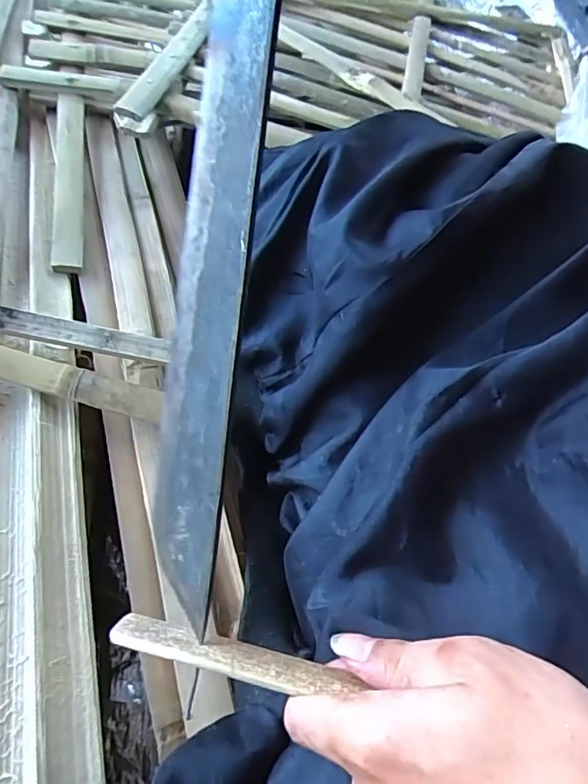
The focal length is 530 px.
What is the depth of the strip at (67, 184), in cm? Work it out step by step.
Edges: (72, 96), (66, 273)
True size ≈ 15.6 cm
Size in pixels = √((72 - 66)² + (273 - 96)²) = 177 px
Distance = focal length · true size / size in pixels = 530 · 15.6 / 177 = 46.7 cm
